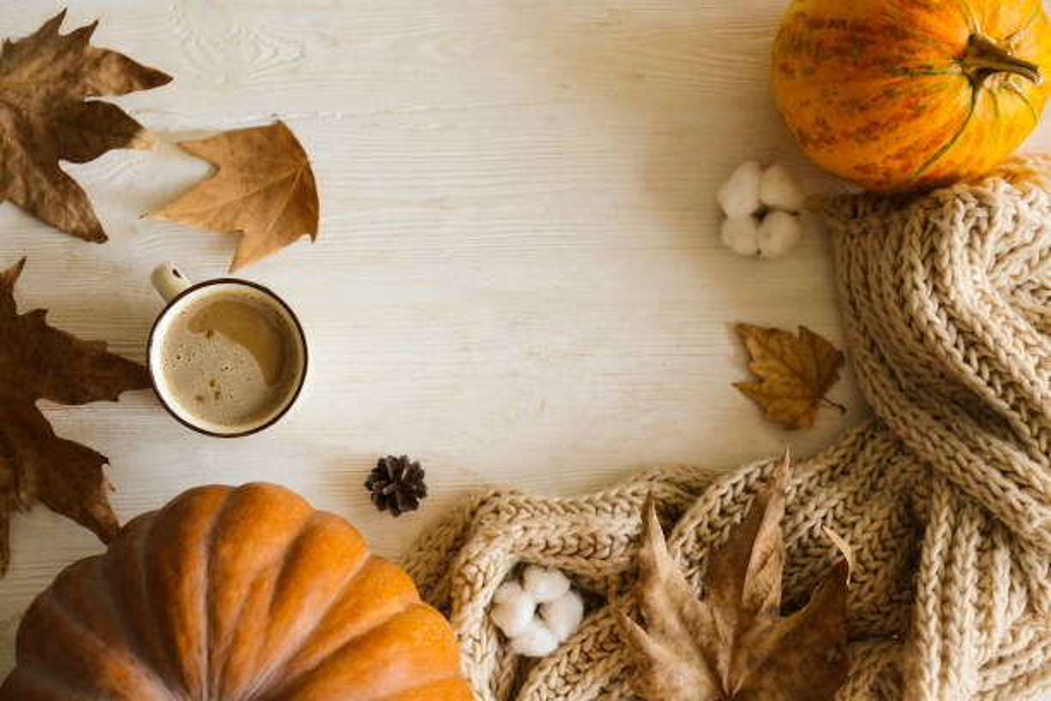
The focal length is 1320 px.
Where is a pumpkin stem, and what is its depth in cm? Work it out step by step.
Pixel: (995, 62)
Endpoints: (964, 54), (1043, 76)
Apparent span = sqrt((1043 - 964)^2 + (76 - 54)^2) = 82 px
Real span ≈ 4.0 cm
Distance from the camera = focal length * real span / apparent span = 1320 * 4.0 / 82 = 64.4 cm
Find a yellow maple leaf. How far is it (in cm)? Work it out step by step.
Pixel: (790, 373)
Endpoints: (747, 323), (816, 416)
Apparent span = sqrt((816 - 747)^2 + (416 - 323)^2) = 116 px
Real span ≈ 6.5 cm
Distance from the camera = focal length * real span / apparent span = 1320 * 6.5 / 116 = 74.0 cm
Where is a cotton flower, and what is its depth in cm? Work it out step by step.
Pixel: (761, 210)
Endpoints: (758, 255), (763, 169)
Apparent span = sqrt((763 - 758)^2 + (255 - 169)^2) = 86 px
Real span ≈ 4.8 cm
Distance from the camera = focal length * real span / apparent span = 1320 * 4.8 / 86 = 73.7 cm
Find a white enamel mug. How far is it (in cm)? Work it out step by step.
Pixel: (193, 294)
Endpoints: (158, 267), (273, 423)
Apparent span = sqrt((273 - 158)^2 + (423 - 267)^2) = 194 px
Real span ≈ 10.3 cm
Distance from the camera = focal length * real span / apparent span = 1320 * 10.3 / 194 = 70.1 cm
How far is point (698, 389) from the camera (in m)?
0.745
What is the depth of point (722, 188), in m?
0.742
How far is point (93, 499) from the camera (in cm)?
72.1
